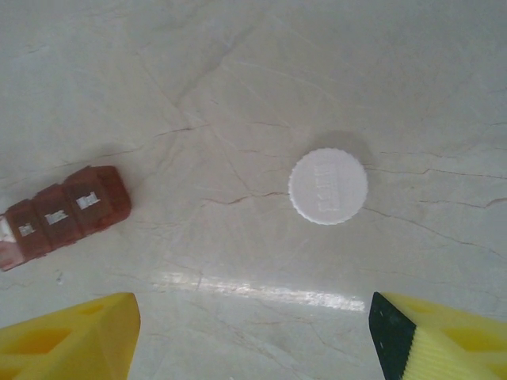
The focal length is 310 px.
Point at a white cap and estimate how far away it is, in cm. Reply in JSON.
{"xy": [328, 182], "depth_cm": 16.5}
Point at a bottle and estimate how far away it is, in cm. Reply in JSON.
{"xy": [71, 210], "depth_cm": 19.7}
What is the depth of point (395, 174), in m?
0.17
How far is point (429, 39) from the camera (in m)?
0.15
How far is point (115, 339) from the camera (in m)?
0.08
